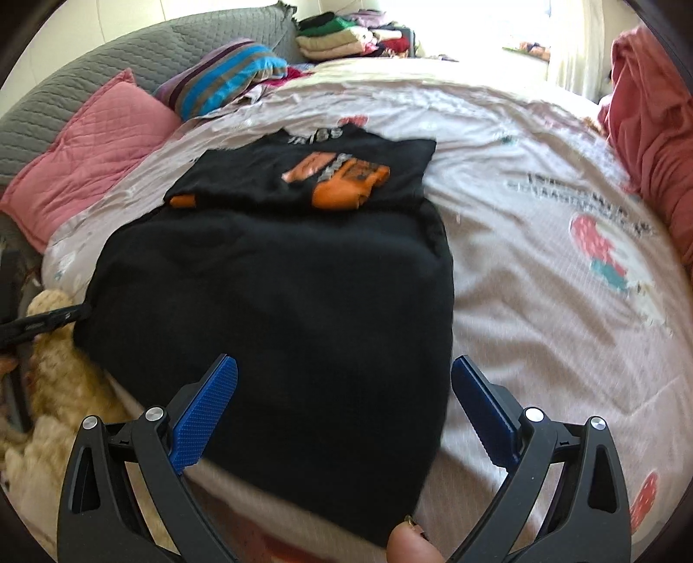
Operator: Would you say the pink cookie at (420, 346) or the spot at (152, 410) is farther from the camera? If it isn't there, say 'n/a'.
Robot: n/a
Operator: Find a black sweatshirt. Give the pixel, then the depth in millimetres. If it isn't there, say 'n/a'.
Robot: (277, 277), 193 mm
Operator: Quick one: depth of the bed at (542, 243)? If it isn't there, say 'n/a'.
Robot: 201 mm
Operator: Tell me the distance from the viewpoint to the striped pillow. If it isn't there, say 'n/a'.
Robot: 675 mm
